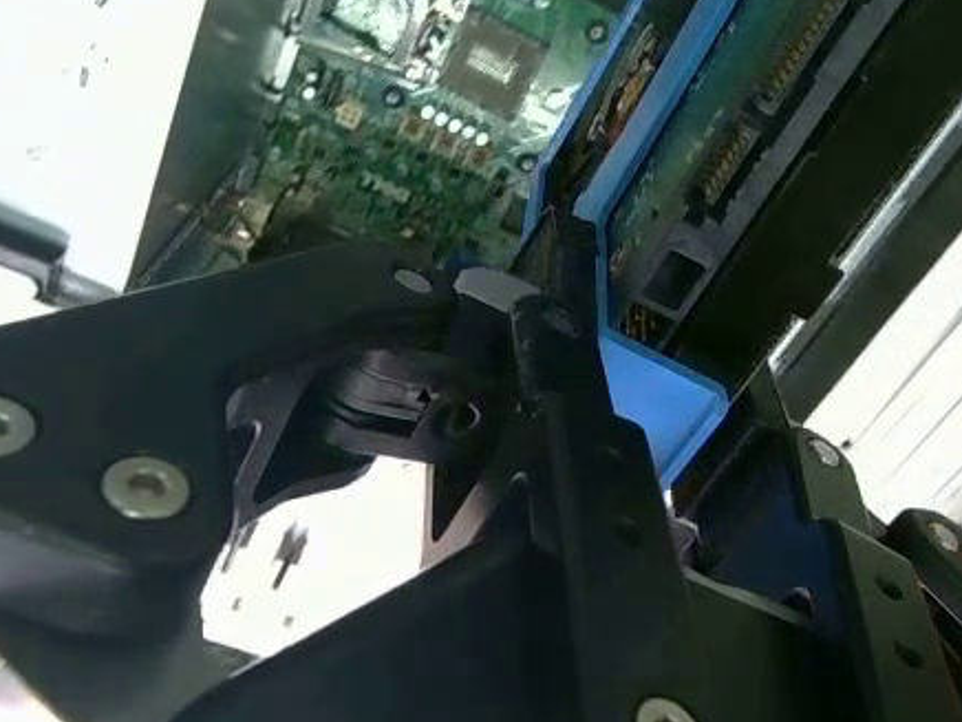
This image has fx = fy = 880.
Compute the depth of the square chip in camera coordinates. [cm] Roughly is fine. 43 cm
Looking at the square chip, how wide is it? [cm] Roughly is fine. 4 cm
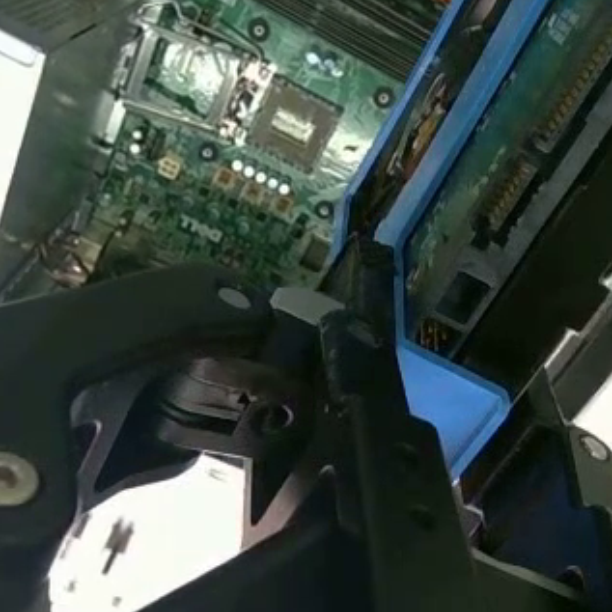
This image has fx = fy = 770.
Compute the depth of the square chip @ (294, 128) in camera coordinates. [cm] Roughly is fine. 43 cm
